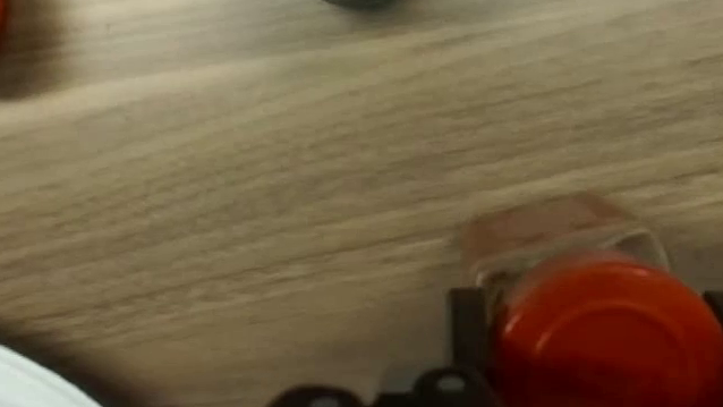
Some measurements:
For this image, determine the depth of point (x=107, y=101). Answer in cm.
26.2 cm
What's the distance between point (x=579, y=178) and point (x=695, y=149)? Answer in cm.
3.6 cm
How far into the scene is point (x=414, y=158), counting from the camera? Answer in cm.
25.3 cm
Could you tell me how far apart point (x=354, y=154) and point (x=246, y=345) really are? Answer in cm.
7.0 cm
